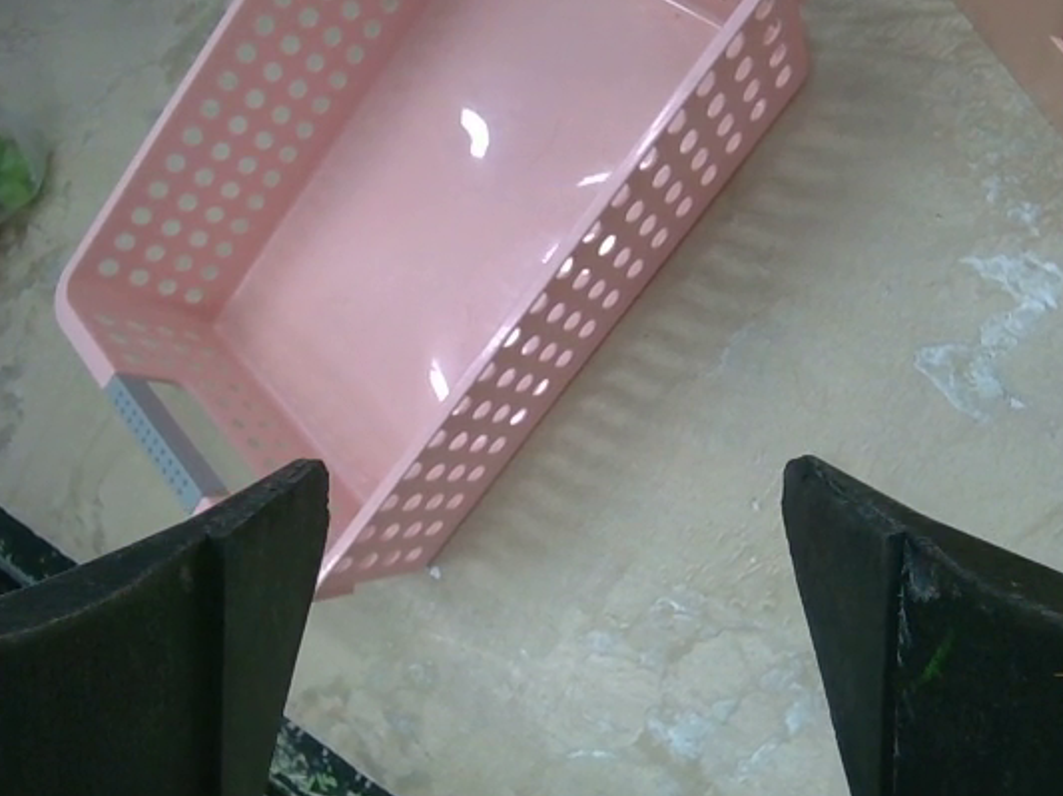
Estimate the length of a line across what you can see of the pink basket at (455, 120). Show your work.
True size ≈ 21.5 cm
Edge pixels: (234, 2), (627, 309)
Size in pixels = sqrt((627 - 234)^2 + (309 - 2)^2) = 499 px
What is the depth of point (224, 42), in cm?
33.8
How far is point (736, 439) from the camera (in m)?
0.300
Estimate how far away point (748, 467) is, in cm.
29.7
